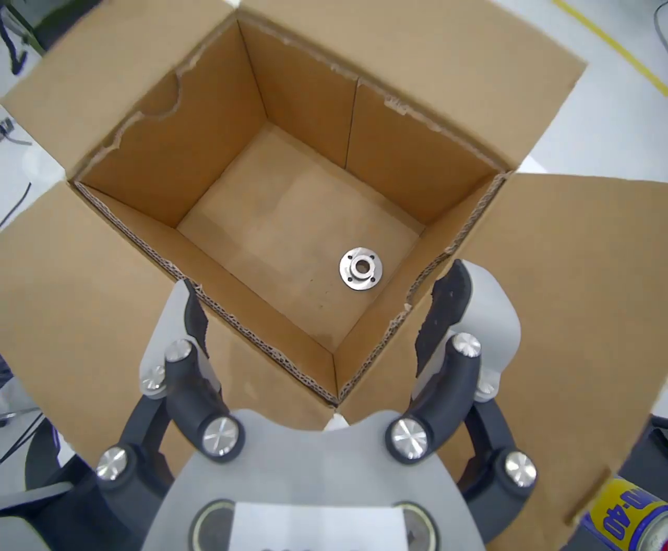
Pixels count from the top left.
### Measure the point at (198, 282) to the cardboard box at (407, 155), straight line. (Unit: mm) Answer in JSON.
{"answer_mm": 235}

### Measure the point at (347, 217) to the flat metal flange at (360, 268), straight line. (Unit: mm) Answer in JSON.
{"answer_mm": 74}

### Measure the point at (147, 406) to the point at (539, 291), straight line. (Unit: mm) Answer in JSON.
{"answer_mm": 194}

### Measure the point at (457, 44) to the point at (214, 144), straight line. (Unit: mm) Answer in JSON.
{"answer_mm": 281}

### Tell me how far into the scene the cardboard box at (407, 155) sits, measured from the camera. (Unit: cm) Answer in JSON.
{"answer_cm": 25.3}

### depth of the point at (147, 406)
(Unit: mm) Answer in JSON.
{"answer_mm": 77}

